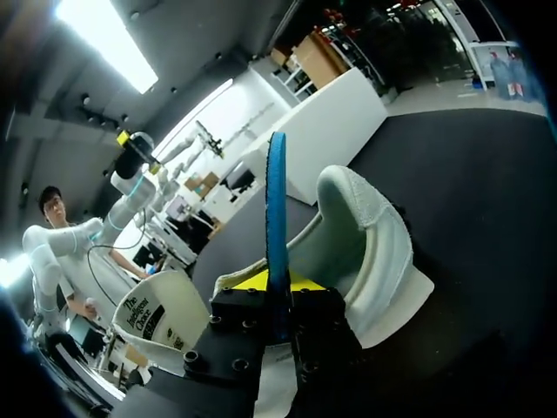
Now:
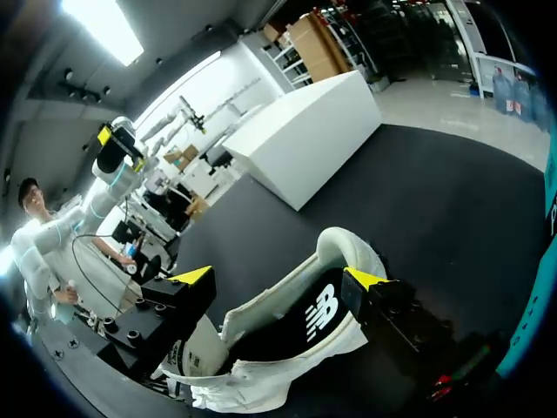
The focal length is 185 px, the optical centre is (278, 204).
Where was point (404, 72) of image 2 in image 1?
[410, 80]
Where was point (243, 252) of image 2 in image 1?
[258, 254]
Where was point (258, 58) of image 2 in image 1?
[270, 84]
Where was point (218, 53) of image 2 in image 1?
[231, 81]
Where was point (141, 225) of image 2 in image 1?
[162, 249]
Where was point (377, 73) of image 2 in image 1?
[384, 85]
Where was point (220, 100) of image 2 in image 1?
[237, 127]
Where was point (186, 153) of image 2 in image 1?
[207, 181]
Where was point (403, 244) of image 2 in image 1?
[425, 212]
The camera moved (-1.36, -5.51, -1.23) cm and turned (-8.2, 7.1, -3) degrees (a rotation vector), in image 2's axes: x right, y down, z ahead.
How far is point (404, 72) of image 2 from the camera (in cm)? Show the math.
Same point in image 1: (410, 80)
Lens distortion: too large to triangulate
Depth by eye: about 221.2 cm
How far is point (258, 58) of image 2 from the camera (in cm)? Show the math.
Same point in image 1: (270, 84)
Lens distortion: too large to triangulate
Depth by eye: about 363.5 cm
